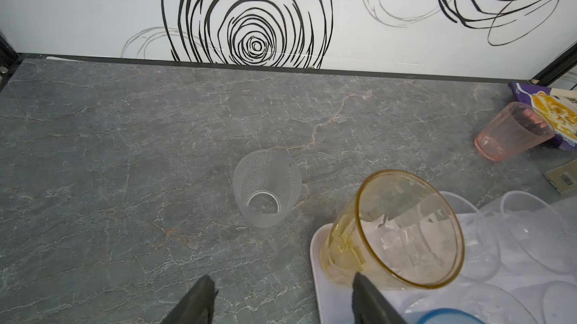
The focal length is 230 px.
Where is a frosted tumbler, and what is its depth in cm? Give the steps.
Location: (519, 128)
Opposite edges: (501, 111), (521, 151)
Size in pixels = √((521 − 501)² + (151 − 111)²) = 45 px
True size ≈ 7.1 cm
Depth = focal length × true size / size in pixels = 230 × 7.1 / 45 = 36.3 cm
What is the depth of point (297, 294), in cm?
25.9
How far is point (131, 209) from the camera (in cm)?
27.9
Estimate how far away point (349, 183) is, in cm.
34.6
